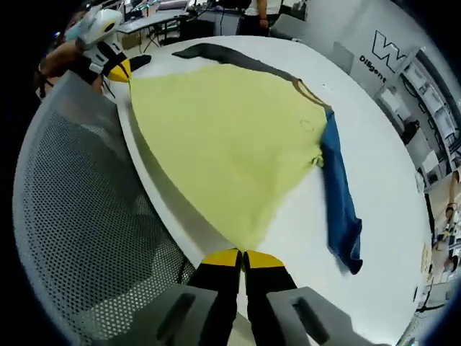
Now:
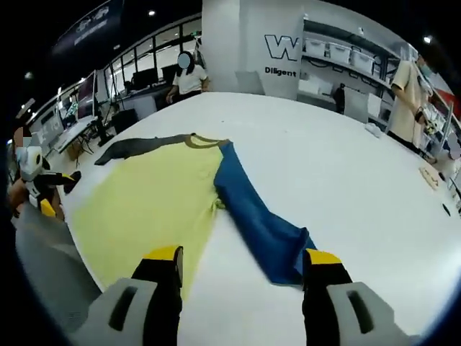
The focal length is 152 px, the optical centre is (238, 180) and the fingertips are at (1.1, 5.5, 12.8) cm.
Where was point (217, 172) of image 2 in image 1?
[323, 132]
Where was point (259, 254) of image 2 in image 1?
[332, 219]
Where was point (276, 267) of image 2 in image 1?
[337, 240]
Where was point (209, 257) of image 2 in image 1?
[292, 203]
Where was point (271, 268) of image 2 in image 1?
[334, 238]
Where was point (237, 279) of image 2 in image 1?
[309, 232]
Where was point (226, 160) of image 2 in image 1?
[329, 126]
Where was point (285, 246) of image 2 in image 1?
[346, 225]
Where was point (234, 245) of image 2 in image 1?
[317, 202]
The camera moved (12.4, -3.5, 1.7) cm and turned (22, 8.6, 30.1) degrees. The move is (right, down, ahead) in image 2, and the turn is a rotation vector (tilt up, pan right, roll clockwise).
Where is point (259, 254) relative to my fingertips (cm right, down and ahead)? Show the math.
Match in image 1: (332, 219)
Lens distortion: too large to triangulate
Depth by eye ≈ 18.9 cm
Right of the camera ≈ 2.8 cm
Down from the camera ≈ 9.9 cm
From the fingertips = (right, down, depth) − fingertips = (2.8, 9.9, 18.9) − (1.1, 5.5, 12.8) = (1.7, 4.4, 6.1) cm
Between the fingers? no
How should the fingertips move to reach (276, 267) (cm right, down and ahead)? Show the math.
Match in image 1: (337, 240)
Lens distortion: too large to triangulate
Depth by eye ≈ 17.0 cm
Right of the camera ≈ 4.8 cm
Down from the camera ≈ 11.2 cm
From the fingertips = (right, down, depth) − fingertips = (4.8, 11.2, 17.0) − (1.1, 5.5, 12.8) = (3.7, 5.7, 4.2) cm
Between the fingers? no
